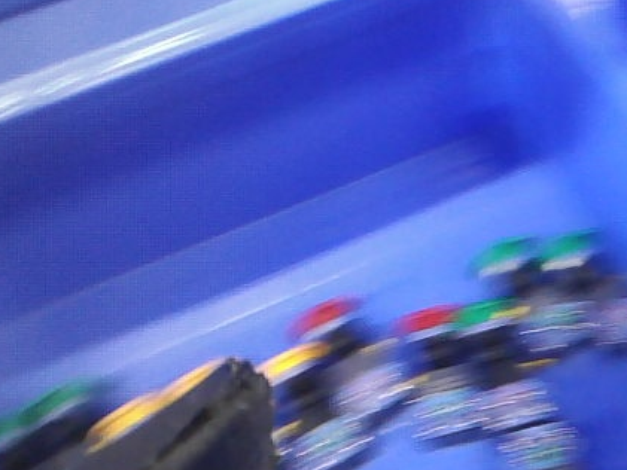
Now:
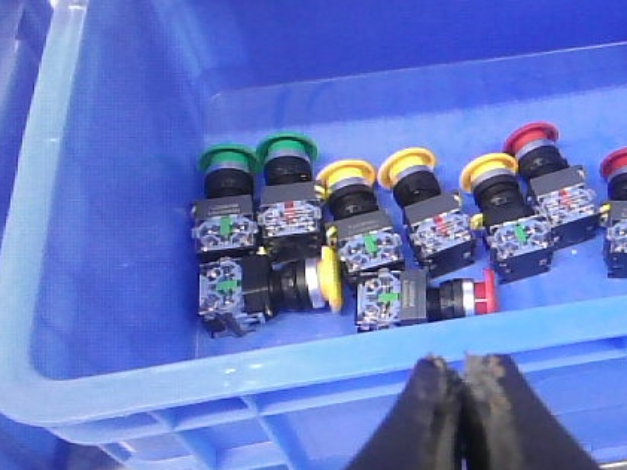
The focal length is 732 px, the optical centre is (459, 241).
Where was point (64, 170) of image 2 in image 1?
out of view
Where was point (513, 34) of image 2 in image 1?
[290, 187]
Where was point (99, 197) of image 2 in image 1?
out of view
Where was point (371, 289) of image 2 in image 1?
out of view
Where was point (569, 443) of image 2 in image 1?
on the gripper
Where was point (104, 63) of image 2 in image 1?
out of view
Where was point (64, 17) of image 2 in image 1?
out of view
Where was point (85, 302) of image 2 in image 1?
out of view
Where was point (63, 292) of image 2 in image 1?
out of view
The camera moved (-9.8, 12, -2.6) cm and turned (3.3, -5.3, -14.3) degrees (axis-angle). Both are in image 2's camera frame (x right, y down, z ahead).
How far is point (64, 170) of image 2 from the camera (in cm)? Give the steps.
In image 1: out of view, so can't triangulate
Depth ≈ 28.8 cm
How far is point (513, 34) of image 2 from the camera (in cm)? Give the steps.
In image 1: (290, 187)
Lens distortion: small
With the camera's turn undone = (290, 187) rotated by (-3.3, 5.3, 14.3) degrees = (373, 198)
Shift in y = 198 − 34 = 164 px
Pixels from centre = 198 − 241 = -43 px
Depth = (focal length × move down − pixels from centre × move ahead) / shift = (732 × 12 − (-43) × (-2.6)) / 164 = (8784 − 111.8) / 164 = 8672.2 / 164 = 52.9 cm
